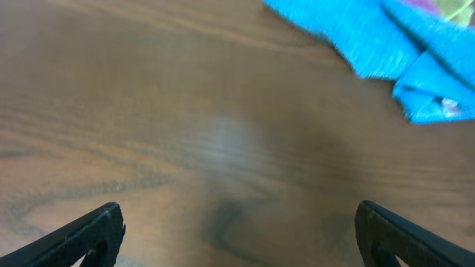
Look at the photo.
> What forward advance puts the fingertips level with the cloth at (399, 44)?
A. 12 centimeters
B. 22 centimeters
B. 22 centimeters
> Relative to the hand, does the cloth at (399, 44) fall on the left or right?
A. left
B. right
B. right
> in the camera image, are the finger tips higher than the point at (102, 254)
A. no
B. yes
B. yes
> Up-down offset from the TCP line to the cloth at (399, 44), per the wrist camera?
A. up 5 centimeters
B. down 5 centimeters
A. up 5 centimeters
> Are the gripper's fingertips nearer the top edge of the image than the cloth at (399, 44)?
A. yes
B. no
B. no
